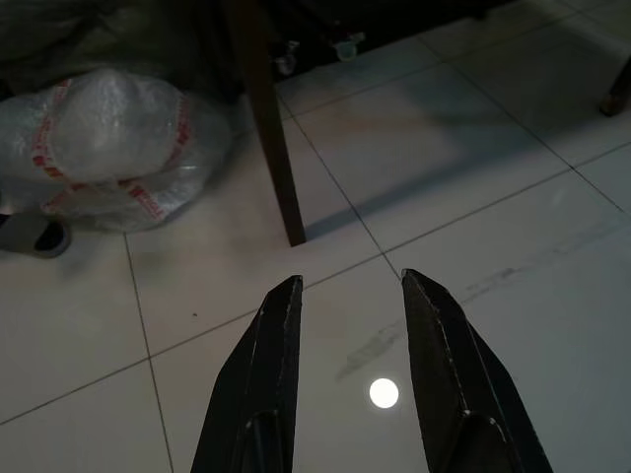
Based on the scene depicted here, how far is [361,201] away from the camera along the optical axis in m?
0.978

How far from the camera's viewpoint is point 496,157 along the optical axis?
3.379 ft

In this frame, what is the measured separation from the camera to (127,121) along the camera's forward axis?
83.1cm

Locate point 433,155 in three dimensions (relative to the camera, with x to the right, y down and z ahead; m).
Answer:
(0.292, -0.211, 1.046)

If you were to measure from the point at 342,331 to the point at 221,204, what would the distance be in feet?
1.469

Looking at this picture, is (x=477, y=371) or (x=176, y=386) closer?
(x=477, y=371)

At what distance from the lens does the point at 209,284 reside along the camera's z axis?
88.2 centimetres

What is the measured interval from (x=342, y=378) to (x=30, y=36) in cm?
94.4

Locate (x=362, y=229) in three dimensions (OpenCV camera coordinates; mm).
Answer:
(95, -15, 933)

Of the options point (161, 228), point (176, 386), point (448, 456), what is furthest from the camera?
point (161, 228)

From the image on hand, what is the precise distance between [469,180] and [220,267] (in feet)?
2.085

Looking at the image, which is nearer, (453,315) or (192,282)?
(453,315)

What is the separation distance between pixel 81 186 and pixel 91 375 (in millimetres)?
410

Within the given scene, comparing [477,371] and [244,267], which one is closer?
[477,371]

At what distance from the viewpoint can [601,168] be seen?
3.236 feet

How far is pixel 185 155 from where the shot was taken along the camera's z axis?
0.967 m

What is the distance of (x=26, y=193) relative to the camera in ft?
2.999

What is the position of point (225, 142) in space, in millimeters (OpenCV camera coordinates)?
(-252, -245, 1047)

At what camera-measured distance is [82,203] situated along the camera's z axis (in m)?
0.918

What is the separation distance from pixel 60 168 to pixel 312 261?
564 mm

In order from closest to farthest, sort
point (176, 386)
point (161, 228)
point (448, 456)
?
point (448, 456) → point (176, 386) → point (161, 228)

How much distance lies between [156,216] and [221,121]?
30.3cm

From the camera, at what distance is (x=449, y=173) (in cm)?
100.8
